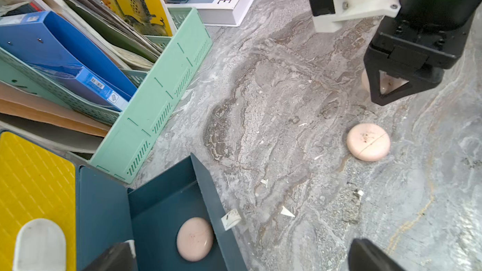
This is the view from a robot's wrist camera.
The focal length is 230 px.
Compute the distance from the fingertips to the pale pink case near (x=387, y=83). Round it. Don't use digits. twenty-five centimetres
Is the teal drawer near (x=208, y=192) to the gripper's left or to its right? left
